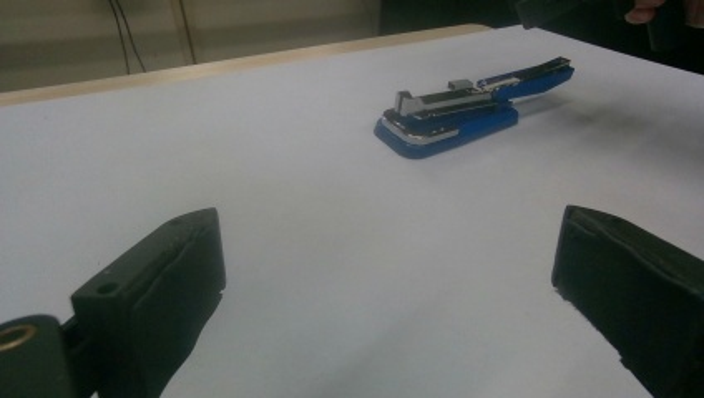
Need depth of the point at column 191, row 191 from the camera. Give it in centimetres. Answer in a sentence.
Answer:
Looking through the camera, the point at column 191, row 191 is about 23.8 centimetres away.
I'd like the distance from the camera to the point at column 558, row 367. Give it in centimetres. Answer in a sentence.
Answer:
The point at column 558, row 367 sits 16.0 centimetres from the camera.
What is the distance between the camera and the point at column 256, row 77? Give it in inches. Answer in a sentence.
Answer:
The distance between the lens and the point at column 256, row 77 is 15.1 inches.
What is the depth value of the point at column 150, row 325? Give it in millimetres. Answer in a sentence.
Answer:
The z-distance from the camera to the point at column 150, row 325 is 64 millimetres.
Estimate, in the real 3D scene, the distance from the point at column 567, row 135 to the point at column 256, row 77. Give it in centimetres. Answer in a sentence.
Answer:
Measured point to point, the point at column 567, row 135 and the point at column 256, row 77 are 31.0 centimetres apart.
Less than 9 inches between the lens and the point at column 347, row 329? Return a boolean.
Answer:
True
